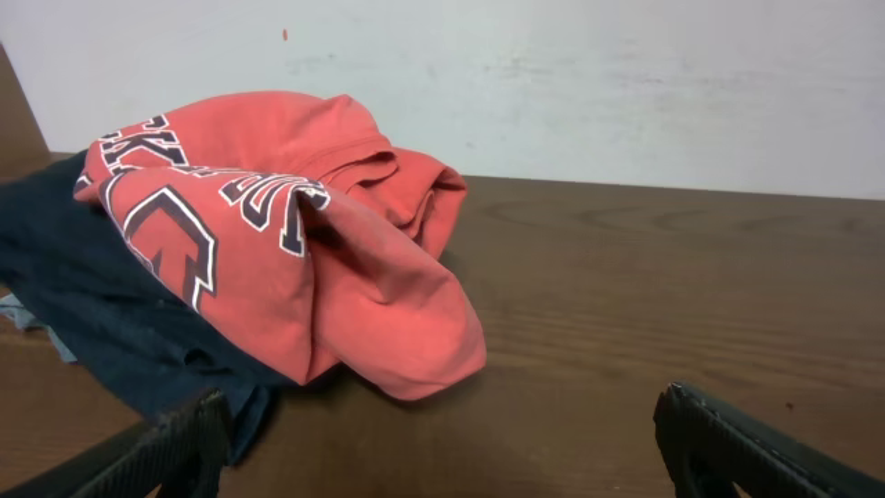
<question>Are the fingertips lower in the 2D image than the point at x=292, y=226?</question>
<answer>Yes.</answer>
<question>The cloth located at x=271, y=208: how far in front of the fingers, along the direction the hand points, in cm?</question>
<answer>That'd be 11.0 cm.</answer>
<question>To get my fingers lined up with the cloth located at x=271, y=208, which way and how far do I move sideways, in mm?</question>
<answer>From here, 74 mm to the left.</answer>
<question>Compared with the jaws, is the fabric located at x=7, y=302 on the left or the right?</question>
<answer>Confirmed: left.</answer>
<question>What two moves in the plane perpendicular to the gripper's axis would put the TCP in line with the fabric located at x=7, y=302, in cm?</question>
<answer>Shift 30.1 cm to the left and 9.4 cm down.</answer>
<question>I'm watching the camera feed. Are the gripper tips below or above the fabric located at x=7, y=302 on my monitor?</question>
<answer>In the picture, the gripper tips are below the fabric located at x=7, y=302.</answer>
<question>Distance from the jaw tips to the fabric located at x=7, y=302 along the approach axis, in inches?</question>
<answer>7.4 in along the approach axis.</answer>
